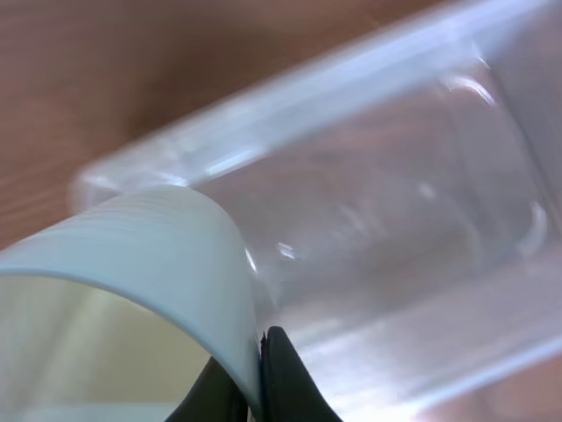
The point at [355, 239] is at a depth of 30 cm.
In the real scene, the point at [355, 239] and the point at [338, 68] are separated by 14 cm, point to point.
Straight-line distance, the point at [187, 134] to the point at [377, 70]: 16 cm.
